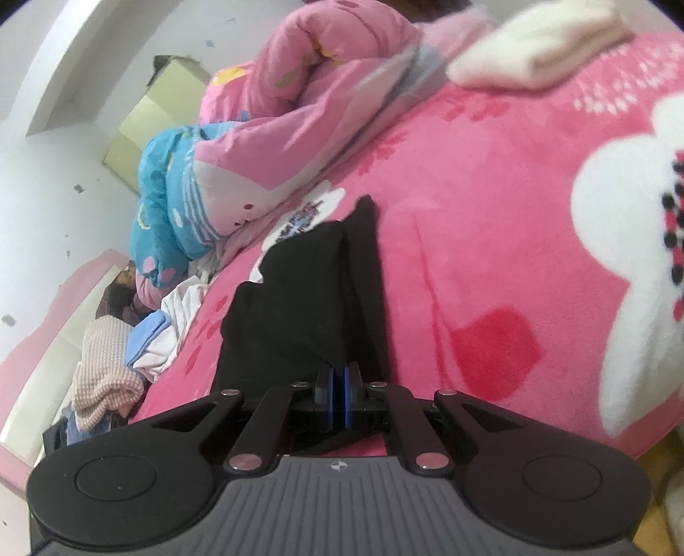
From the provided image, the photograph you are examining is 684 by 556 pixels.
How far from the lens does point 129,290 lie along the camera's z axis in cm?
112.9

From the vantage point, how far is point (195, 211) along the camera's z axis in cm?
66.8

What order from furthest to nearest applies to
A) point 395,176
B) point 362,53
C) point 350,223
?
point 362,53
point 395,176
point 350,223

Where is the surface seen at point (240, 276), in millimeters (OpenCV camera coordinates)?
(-214, -4, 650)

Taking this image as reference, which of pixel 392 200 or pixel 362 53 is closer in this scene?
pixel 392 200

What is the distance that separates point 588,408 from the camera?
112mm

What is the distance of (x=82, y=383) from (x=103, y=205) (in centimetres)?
178.3

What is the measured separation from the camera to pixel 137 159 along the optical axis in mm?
1952

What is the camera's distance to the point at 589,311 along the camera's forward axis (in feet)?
0.395

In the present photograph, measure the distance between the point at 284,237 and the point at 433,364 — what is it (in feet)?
1.548

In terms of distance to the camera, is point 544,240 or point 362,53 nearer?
point 544,240

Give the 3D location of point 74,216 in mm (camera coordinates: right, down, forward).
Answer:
(-1734, -431, 1514)

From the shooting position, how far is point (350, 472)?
0.056 metres

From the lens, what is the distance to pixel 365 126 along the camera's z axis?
55.7 cm

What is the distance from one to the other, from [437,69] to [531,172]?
465 millimetres

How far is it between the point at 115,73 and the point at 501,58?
10.263ft

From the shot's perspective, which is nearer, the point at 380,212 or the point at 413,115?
the point at 380,212

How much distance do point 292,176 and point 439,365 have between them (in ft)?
1.635

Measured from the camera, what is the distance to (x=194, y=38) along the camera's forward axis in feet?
6.137

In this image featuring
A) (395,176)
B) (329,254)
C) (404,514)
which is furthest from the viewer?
(395,176)

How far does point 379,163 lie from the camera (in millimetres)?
467

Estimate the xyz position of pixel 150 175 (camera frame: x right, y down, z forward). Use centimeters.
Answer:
(-56.3, -31.0, 78.8)

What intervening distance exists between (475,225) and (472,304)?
6.9cm
